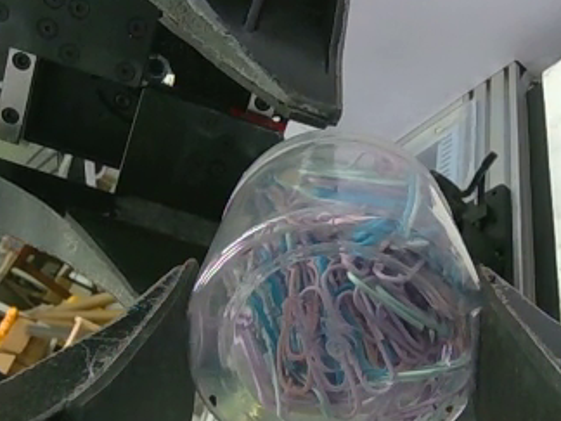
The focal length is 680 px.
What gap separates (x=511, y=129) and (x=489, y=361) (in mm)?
705

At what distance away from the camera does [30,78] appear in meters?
0.230

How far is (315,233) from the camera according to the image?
11.8 centimetres

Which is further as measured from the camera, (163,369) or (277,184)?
(277,184)

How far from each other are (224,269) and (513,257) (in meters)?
0.563

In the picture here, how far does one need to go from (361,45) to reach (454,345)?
80.8cm

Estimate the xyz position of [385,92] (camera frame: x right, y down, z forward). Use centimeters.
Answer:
(14.7, -16.5, 93.5)

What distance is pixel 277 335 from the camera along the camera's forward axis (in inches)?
4.75

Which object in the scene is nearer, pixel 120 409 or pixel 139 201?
pixel 120 409

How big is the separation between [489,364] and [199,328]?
0.174 feet

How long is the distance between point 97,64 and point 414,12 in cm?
68.1

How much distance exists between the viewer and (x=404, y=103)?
3.088 feet

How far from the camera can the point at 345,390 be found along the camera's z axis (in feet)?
0.392

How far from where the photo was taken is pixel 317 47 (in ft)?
0.571

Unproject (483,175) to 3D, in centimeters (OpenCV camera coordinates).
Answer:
(22.9, -3.9, 74.4)

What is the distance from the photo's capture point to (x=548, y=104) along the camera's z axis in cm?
74.0

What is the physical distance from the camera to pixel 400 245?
0.385 ft

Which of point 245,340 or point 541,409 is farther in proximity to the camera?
point 245,340

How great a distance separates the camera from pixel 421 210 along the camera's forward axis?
0.127 m

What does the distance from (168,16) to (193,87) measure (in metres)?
0.065

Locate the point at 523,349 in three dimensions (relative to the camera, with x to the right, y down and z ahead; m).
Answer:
(0.035, 0.020, 0.094)

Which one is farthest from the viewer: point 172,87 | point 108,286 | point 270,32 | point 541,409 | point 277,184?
point 172,87

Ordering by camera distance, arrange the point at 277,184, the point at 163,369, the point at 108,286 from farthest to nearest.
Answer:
the point at 108,286, the point at 277,184, the point at 163,369
